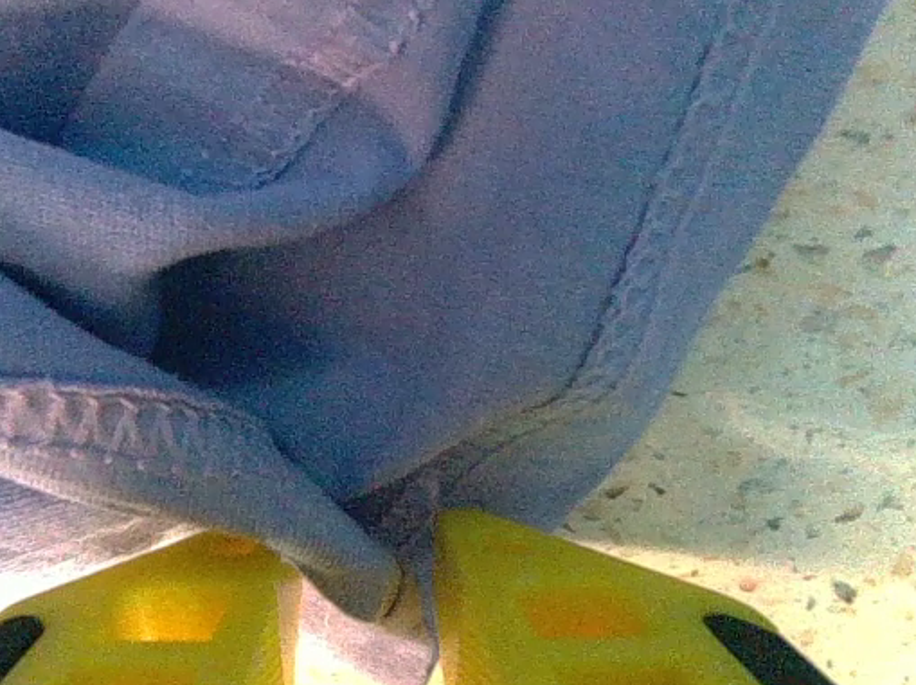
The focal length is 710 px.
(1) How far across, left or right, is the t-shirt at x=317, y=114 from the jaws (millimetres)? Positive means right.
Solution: -5
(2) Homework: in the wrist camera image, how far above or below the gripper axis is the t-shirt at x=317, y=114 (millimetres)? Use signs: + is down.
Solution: -56
